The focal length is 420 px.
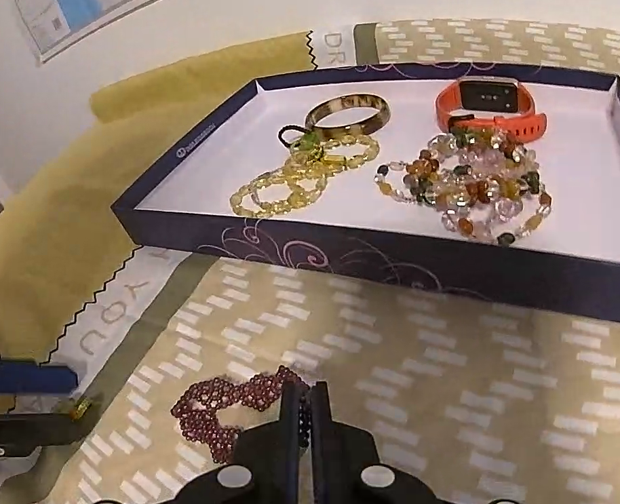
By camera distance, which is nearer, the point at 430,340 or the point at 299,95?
the point at 430,340

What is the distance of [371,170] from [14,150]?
1170mm

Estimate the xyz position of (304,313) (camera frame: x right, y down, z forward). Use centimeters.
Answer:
(-0.2, 2.7, 18.0)

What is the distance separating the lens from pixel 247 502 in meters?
0.07

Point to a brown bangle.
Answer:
(346, 113)

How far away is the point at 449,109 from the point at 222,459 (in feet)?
0.82

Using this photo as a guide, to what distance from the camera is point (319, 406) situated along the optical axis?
0.10 meters

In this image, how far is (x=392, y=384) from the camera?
0.14 m

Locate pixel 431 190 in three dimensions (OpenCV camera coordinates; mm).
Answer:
(58, -30, 193)

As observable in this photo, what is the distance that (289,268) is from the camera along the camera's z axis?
0.20 metres

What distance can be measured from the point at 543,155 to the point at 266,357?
0.19m

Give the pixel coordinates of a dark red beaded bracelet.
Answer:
[230, 407]

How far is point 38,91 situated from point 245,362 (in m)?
0.86

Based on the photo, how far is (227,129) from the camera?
1.065 ft

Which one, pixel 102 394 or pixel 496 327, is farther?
pixel 102 394

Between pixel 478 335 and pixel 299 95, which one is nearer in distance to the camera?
pixel 478 335

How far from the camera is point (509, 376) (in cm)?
13.0

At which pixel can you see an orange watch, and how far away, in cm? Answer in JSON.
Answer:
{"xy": [488, 102], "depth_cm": 25.4}

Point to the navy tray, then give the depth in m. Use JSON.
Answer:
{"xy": [406, 264], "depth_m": 0.163}

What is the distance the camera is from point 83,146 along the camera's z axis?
1.662 feet

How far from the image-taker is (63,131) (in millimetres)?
765
